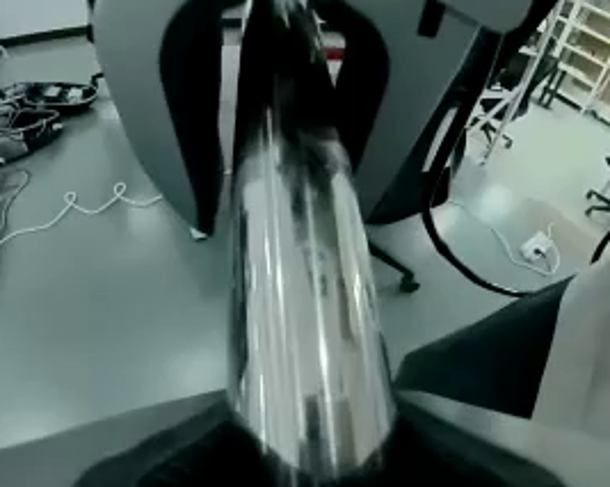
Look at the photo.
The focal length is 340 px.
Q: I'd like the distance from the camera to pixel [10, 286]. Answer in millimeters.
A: ~974mm
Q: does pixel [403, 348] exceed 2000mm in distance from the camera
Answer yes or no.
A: no
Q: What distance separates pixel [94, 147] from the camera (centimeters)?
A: ~158cm
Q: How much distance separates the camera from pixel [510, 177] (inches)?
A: ~103in
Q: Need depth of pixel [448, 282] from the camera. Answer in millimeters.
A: ~1322mm
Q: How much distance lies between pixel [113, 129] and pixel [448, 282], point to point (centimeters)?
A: ~187cm
